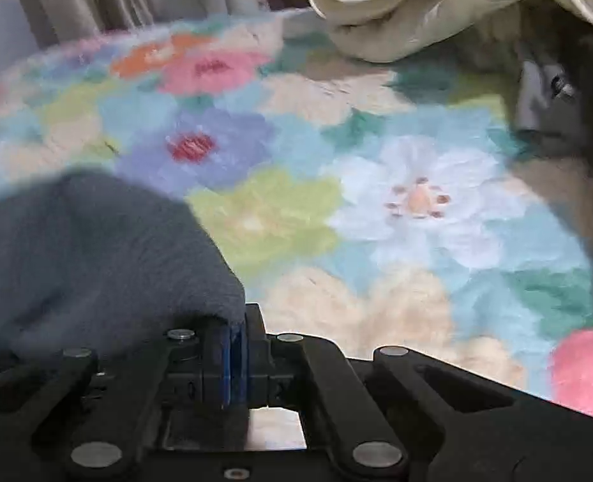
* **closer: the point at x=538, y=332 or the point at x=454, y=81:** The point at x=538, y=332
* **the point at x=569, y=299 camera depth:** 22.8 cm
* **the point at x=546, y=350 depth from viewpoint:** 21.0 cm
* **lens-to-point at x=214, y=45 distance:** 66.1 cm
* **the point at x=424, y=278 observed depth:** 26.1 cm
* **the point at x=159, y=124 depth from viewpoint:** 46.9 cm
